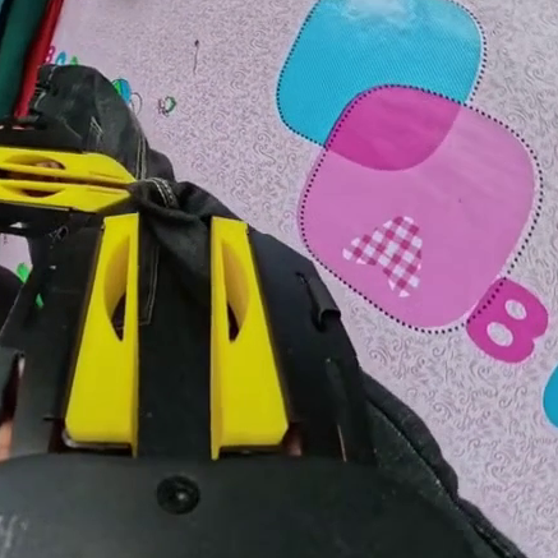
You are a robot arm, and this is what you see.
<question>Where along the depth axis is the spot at (x=471, y=45), counting from the camera, in mm?</question>
<answer>222 millimetres</answer>
<question>I'm trying to figure out if the spot at (x=466, y=33) or the spot at (x=220, y=133) is closer to the camera. Which?</question>
<answer>the spot at (x=466, y=33)</answer>
<question>So how far away from us is the spot at (x=422, y=114) in this picture, in mm?</question>
<answer>248 millimetres</answer>
<question>farther from camera: the spot at (x=230, y=441) or the spot at (x=460, y=21)?</question>
<answer>the spot at (x=460, y=21)</answer>
<question>For this image, determine the depth of the spot at (x=404, y=236). Answer in mm.</question>
<answer>262 millimetres</answer>
<question>Could you work out the distance between the spot at (x=422, y=114) and the spot at (x=466, y=33), in mm?</question>
<answer>76 millimetres</answer>
